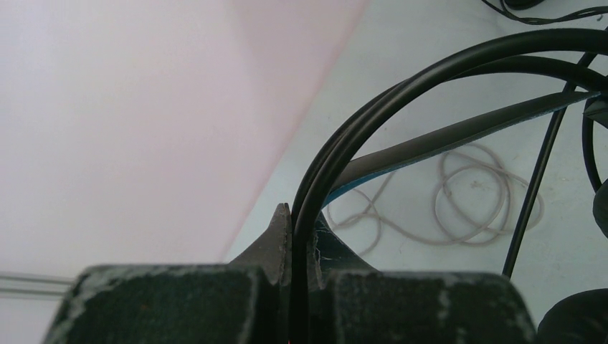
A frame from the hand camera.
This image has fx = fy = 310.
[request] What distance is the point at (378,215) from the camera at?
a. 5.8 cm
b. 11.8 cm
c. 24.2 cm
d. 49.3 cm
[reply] d
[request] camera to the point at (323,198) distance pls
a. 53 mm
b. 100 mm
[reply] b
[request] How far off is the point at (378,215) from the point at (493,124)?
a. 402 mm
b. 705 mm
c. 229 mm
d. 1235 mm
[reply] a
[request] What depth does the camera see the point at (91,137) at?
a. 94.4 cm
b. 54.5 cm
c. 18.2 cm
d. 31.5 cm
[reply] b
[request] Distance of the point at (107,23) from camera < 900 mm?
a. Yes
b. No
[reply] a
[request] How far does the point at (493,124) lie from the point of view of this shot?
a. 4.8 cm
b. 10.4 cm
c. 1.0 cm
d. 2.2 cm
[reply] b
